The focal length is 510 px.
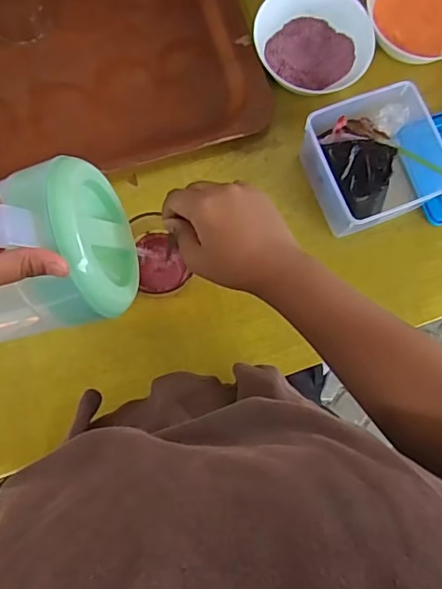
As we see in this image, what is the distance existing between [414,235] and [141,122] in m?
0.37

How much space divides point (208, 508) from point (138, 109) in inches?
21.55

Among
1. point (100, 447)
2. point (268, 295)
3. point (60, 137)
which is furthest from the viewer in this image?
point (60, 137)

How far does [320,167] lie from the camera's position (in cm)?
57.4

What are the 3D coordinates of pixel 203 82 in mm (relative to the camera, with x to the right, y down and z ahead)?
(-21, -265, 645)

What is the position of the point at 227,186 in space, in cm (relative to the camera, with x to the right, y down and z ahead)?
(0.6, -8.6, 41.2)

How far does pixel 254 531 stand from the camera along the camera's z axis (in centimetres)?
19.8

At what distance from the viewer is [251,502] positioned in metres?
0.21

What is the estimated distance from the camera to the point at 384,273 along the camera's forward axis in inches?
24.77

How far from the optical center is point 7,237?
1.078ft

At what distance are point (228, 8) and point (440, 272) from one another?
16.56 inches

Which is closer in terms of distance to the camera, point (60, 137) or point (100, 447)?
point (100, 447)

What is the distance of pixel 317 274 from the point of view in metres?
0.39

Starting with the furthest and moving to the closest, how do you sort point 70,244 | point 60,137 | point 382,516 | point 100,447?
point 60,137
point 70,244
point 100,447
point 382,516

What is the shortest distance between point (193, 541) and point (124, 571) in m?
0.03

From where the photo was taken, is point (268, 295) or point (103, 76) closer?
point (268, 295)

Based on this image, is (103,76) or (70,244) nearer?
(70,244)

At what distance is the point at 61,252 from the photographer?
35.1cm

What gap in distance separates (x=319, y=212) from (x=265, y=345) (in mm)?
177

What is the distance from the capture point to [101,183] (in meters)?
0.42

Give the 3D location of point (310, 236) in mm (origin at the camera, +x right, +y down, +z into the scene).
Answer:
(113, -73, 641)

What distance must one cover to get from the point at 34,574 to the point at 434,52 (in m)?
0.71

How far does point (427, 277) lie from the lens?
0.62 meters
